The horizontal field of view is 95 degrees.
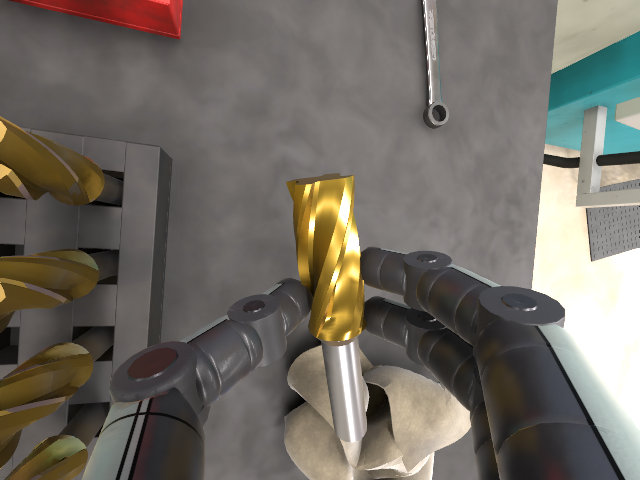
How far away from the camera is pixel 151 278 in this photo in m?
0.181

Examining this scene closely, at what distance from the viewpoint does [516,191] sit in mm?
297

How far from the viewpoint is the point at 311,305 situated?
12.1 cm

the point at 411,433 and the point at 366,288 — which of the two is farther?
the point at 366,288

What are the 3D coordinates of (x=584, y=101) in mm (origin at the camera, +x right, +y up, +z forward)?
(1006, 527, 1124)

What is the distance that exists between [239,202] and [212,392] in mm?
164

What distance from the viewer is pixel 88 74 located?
0.197m

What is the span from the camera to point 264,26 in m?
0.226

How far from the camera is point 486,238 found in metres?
0.289

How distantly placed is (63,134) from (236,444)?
0.243 metres

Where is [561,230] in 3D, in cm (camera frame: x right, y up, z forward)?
(136.0, 5.3, 166.4)

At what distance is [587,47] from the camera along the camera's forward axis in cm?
93.0

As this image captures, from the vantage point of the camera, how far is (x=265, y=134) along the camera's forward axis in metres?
0.229

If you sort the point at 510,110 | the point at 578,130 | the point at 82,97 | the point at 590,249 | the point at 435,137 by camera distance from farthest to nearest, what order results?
1. the point at 590,249
2. the point at 578,130
3. the point at 510,110
4. the point at 435,137
5. the point at 82,97

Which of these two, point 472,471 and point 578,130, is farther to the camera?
point 578,130

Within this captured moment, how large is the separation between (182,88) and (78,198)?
4.74 inches

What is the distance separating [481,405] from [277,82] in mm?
238

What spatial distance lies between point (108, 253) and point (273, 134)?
139mm

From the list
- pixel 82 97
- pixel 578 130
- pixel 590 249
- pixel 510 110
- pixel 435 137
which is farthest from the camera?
pixel 590 249

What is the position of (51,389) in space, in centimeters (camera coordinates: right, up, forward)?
(-11.2, -6.2, 12.3)

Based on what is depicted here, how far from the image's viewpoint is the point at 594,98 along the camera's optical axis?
3.599ft

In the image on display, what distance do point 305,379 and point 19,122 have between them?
0.255 m
